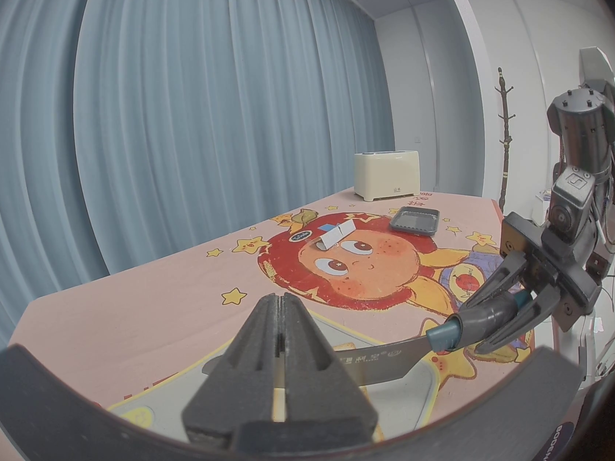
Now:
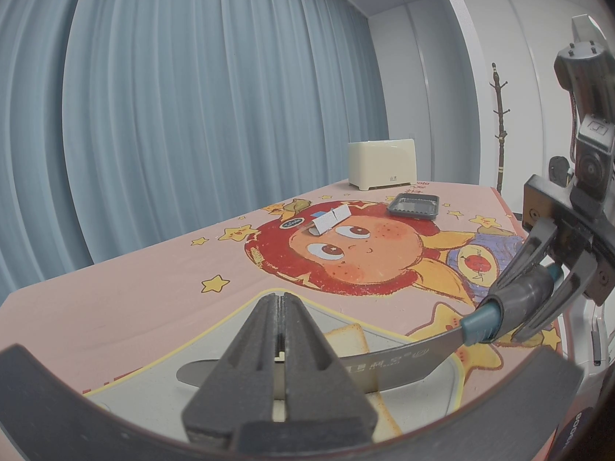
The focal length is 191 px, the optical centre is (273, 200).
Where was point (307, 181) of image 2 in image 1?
[313, 187]
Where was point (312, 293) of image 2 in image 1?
[319, 306]
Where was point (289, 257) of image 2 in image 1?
[299, 272]
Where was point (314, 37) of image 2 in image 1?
[321, 42]
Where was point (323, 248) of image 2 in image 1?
[330, 264]
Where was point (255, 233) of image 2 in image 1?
[266, 246]
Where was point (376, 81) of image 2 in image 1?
[382, 85]
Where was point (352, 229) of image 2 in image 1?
[356, 244]
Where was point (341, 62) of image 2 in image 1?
[348, 66]
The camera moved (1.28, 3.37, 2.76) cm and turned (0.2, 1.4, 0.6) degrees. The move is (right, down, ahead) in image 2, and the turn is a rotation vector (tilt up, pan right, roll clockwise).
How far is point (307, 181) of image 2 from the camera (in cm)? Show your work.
In image 1: (313, 187)
Lens distortion: small
With the camera's turn undone = (313, 187) rotated by (-0.2, -1.4, -0.6) degrees = (308, 187)
Disparity in y = 187 - 181 = 6 px, too small to triangulate
Estimated depth ≈ 139.2 cm
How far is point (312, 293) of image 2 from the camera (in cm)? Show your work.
In image 1: (319, 306)
Lens distortion: too large to triangulate
Estimated depth ≈ 19.2 cm
